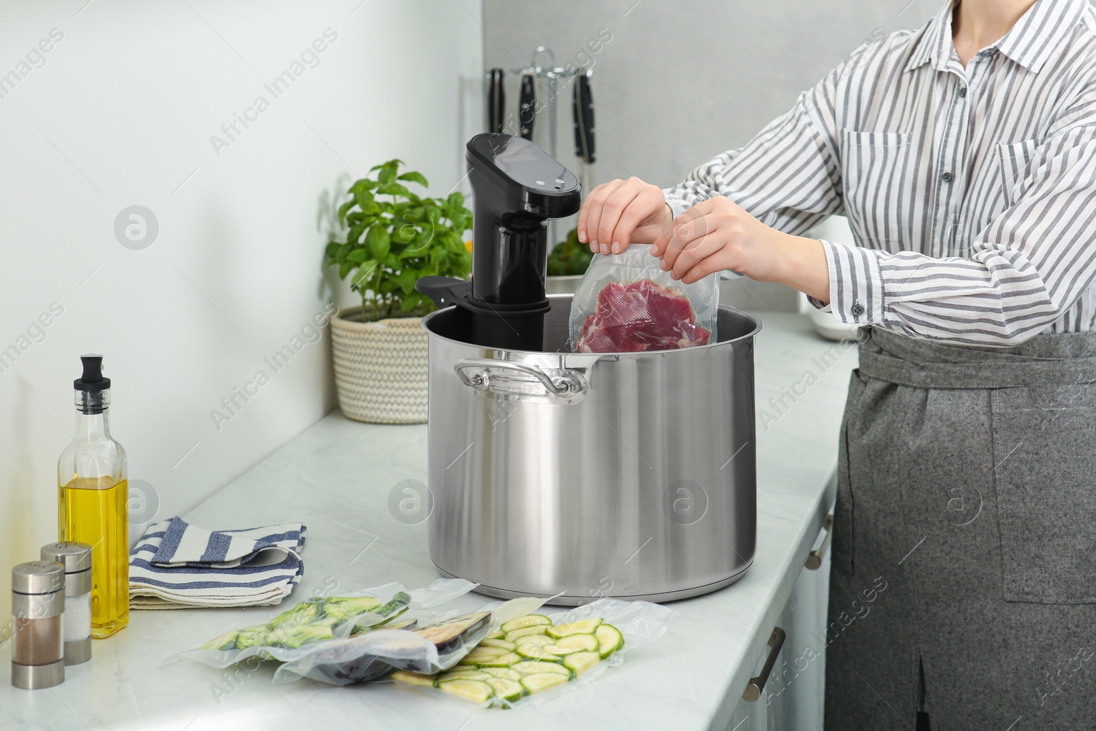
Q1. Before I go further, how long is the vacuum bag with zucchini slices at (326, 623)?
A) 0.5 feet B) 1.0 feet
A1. B)

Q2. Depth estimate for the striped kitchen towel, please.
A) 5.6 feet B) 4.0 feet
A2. A)

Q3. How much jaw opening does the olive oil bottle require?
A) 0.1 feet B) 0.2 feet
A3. B)

